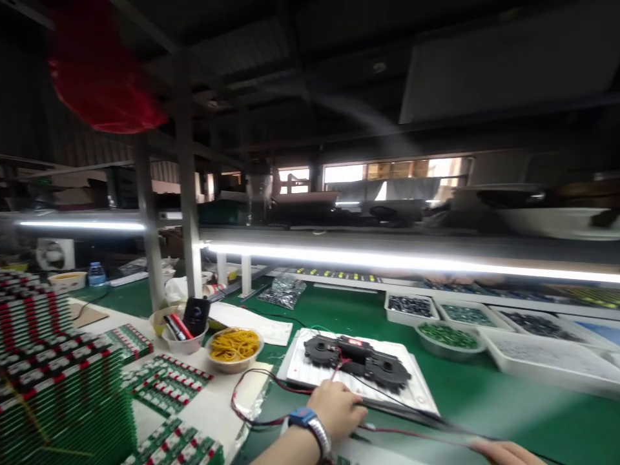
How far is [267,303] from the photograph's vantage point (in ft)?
2.635

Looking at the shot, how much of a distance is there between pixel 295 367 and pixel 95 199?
1011 millimetres

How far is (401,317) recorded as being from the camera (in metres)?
0.733

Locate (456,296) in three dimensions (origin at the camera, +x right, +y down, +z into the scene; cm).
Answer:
(55.6, 33.2, 90.4)

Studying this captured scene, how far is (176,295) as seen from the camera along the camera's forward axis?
2.000ft

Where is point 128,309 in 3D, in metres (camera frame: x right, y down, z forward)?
(-0.717, 0.408, 0.681)

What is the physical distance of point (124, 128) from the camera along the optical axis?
1.159 ft

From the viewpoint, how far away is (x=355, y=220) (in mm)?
488

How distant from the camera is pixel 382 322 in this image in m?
0.796

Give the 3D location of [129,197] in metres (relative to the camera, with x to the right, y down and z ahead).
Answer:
(-0.612, -0.160, 0.597)

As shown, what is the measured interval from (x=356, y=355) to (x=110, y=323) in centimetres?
76.4

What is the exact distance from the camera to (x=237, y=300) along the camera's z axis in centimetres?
82.3

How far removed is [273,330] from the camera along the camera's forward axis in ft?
2.012

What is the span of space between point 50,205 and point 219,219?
0.828 m

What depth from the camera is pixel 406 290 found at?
2.995 ft
